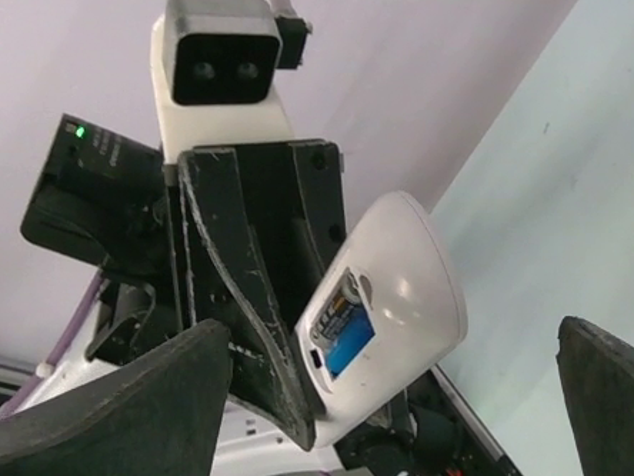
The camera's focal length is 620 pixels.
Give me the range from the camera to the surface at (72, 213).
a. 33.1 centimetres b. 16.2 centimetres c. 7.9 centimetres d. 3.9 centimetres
a
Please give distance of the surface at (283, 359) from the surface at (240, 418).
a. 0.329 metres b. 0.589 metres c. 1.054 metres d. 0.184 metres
a
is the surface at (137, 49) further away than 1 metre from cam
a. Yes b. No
b
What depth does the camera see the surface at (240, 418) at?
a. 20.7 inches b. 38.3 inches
a
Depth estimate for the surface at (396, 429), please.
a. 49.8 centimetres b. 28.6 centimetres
a
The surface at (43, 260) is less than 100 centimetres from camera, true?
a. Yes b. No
a
